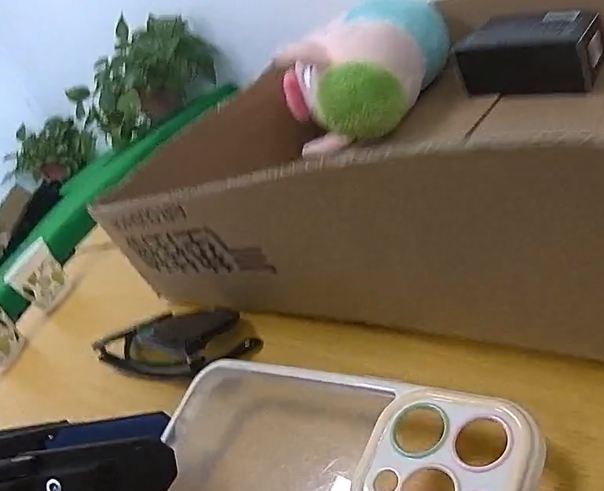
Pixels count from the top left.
Estimate, in the real 3D scene, the distance from point 596,159 to point 402,144. No need to be exact.
Answer:
240 mm.
For this photo, is point 600,389 or point 350,13 closer to the camera?
Answer:
Point 600,389.
From point 305,2, how far is point 350,13? No need to be exact.
Answer:
830 mm.
From the camera, how far is point 305,2? No need to be exact.
Answer:
1087 mm.
Which one is more distant from the lens: point 426,258 or point 402,144?
Answer:
Point 402,144.
From point 441,307, how far is point 426,258? No need to be exact.
Answer:
25 mm.
What's the range from the camera to point 596,159? No need to be exact.
Answer:
96 mm.
How far away from the viewer does point 441,307 sit? No need to be exact.
Answer:
171 mm.
